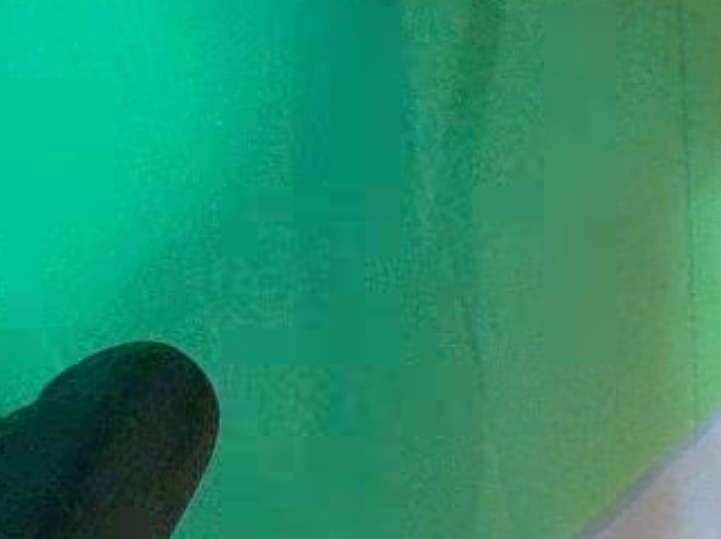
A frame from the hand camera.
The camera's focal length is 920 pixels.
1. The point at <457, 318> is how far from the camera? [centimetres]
28.6 cm.
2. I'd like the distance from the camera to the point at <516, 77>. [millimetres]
273 mm.
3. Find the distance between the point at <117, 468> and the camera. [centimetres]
7.5 cm.
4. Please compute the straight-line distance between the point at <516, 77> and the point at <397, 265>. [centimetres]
6.7 cm.
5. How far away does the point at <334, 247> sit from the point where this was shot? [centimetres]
24.9 cm.
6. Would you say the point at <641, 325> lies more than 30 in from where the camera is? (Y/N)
N.
